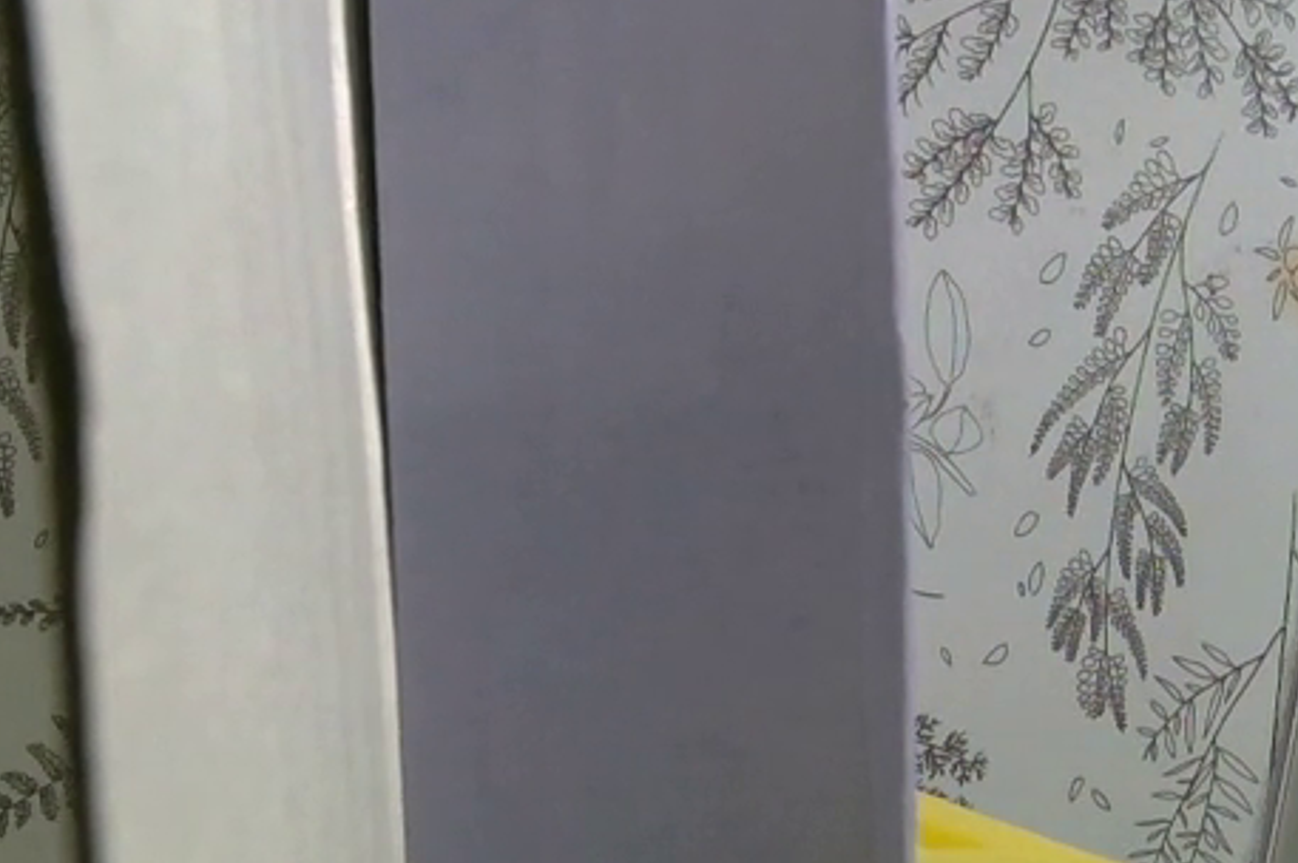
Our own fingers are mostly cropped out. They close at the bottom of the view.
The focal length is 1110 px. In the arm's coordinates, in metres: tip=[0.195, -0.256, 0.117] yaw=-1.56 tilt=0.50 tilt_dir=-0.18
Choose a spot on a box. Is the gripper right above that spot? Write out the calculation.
Box: at (631, 407)
Where the gripper would land: (661, 840)
Error right in the image ~ -0.006 m
Error up in the image ~ 0.034 m
Image right, in the arm's axes = (cos(yaw), sin(yaw)) = (cos(-1.56), sin(-1.56)) = (0.011, -1.000)
Image up, in the arm's axes = (-sin(yaw), cos(yaw)) = (1.000, 0.011)
Move = error right * image right + error up * image up = -0.006 * (0.011, -1.000) + 0.034 * (1.000, 0.011) = (0.034, 0.006) m
Target = tip + move = (0.195, -0.256) + (0.034, 0.006) = (0.229, -0.250) m
Distance to move = sqrt(0.034**2 + 0.006**2) = 0.035 m
Lined up (within 0.02 m)? 0.035 >= 0.02, so no
